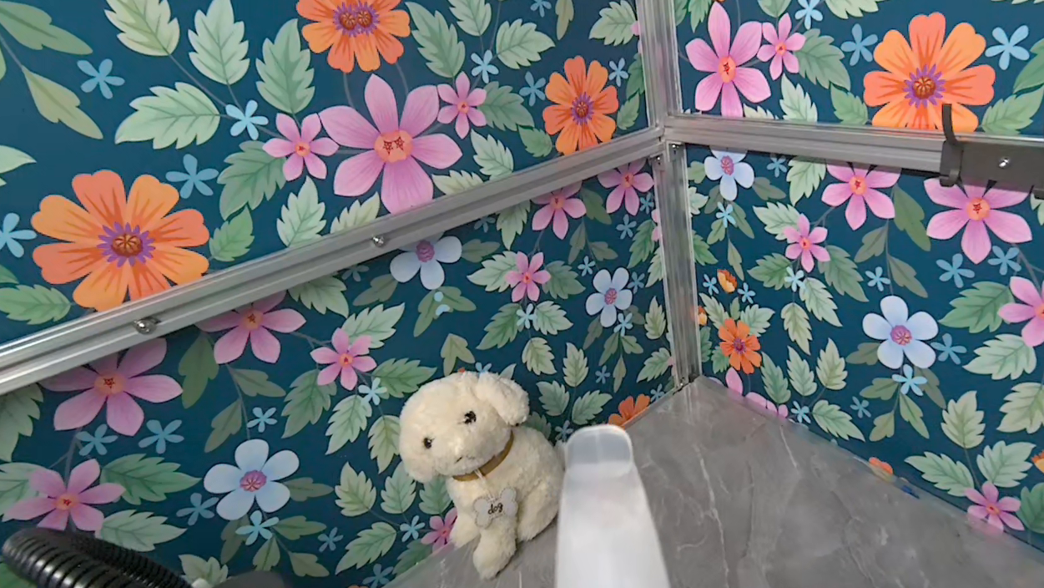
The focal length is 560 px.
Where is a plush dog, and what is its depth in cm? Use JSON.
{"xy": [463, 434], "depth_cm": 64.0}
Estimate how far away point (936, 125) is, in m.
0.542
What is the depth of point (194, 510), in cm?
58.8
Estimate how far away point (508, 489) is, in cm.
68.6
